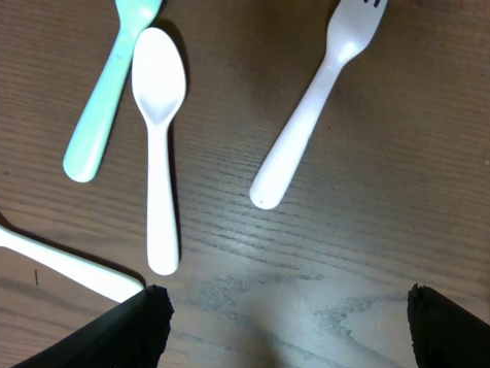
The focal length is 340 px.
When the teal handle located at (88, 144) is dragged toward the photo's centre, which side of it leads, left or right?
Right
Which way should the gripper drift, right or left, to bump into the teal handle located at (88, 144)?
Left
